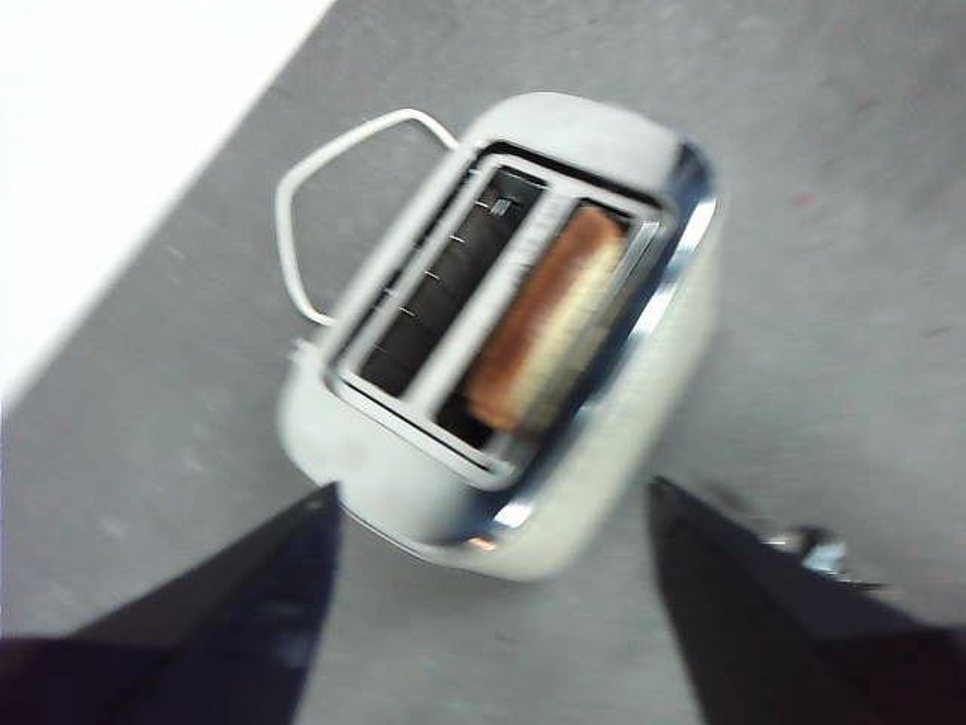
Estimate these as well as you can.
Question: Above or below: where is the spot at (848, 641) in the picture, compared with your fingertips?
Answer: Below

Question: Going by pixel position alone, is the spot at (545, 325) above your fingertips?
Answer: Yes

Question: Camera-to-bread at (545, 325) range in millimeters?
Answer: 324mm

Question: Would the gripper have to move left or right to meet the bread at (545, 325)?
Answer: Right

